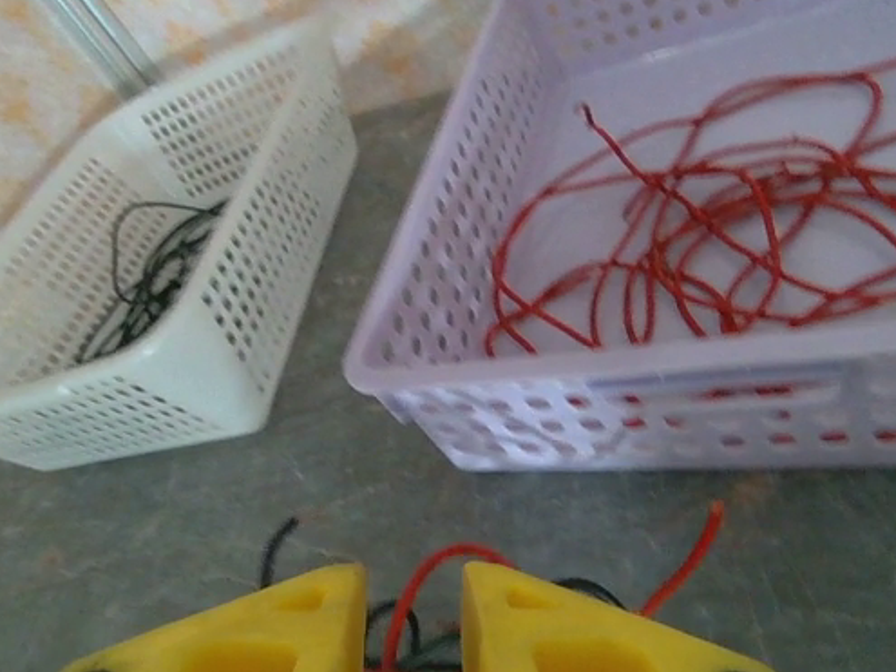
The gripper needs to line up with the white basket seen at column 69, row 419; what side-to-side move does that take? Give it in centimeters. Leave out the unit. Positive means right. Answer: -18.4
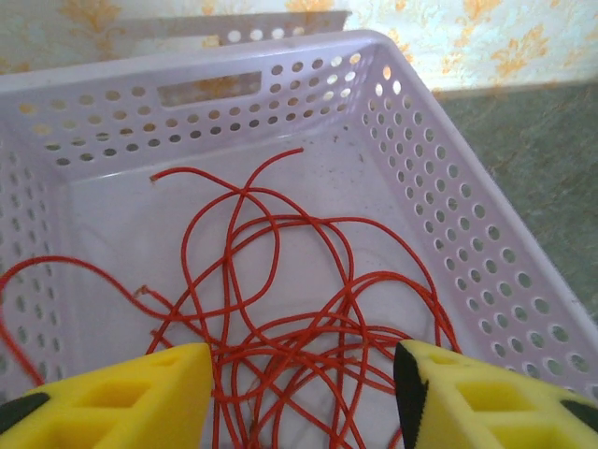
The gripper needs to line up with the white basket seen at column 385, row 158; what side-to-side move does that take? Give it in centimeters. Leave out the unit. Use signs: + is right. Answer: +6.5
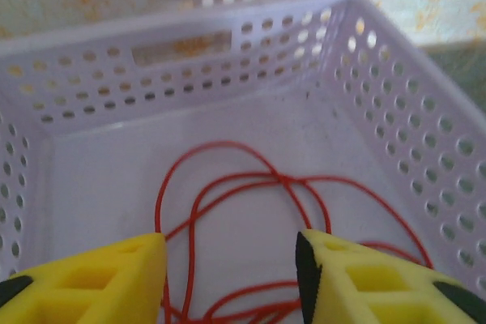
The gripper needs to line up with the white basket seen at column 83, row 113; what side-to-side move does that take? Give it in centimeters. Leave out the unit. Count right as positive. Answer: -10.4
